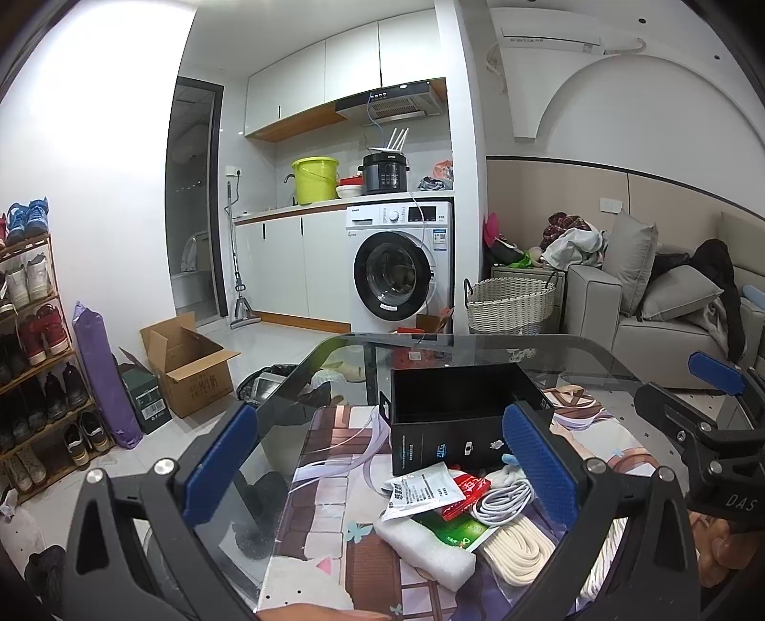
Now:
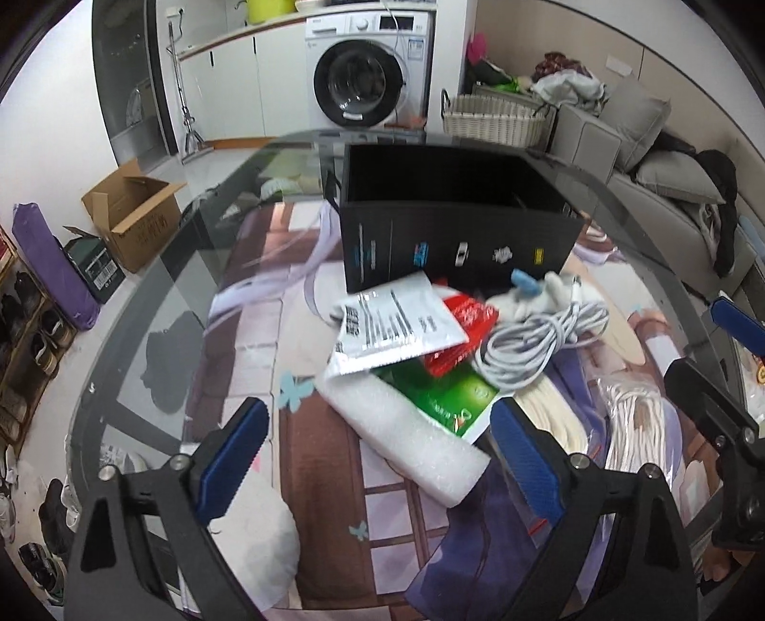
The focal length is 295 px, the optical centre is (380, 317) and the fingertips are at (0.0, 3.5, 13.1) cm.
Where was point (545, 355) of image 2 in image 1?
[522, 503]
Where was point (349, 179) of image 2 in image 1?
[395, 401]
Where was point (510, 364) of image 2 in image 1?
[497, 511]
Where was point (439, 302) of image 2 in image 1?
[451, 479]
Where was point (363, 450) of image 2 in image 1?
[402, 565]
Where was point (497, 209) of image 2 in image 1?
[493, 419]
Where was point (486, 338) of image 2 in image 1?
[481, 498]
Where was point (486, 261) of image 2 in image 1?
[486, 450]
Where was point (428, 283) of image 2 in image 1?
[445, 468]
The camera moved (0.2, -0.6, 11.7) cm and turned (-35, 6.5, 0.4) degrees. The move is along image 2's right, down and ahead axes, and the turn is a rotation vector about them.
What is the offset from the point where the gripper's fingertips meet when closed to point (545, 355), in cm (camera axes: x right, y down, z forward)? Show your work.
Match in image 1: (522, 503)
Lens distortion: too large to triangulate
Estimated depth ≈ 15.1 cm
Right of the camera ≈ 9.5 cm
Down from the camera ≈ 2.2 cm
From the fingertips = (right, down, depth) − fingertips = (9.5, 2.2, 15.1) − (0.0, 3.5, 13.1) = (9.5, -1.3, 2.0) cm
Would closing now pinch that exact spot? no
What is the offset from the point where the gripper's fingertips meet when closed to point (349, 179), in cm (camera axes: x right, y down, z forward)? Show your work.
Match in image 1: (395, 401)
Lens distortion: too large to triangulate
Estimated depth ≈ 19.0 cm
Right of the camera ≈ -2.2 cm
Down from the camera ≈ -9.7 cm
From the fingertips = (right, down, depth) − fingertips = (-2.2, -9.7, 19.0) − (0.0, 3.5, 13.1) = (-2.2, -13.2, 5.9) cm
Would closing now pinch that exact spot? no
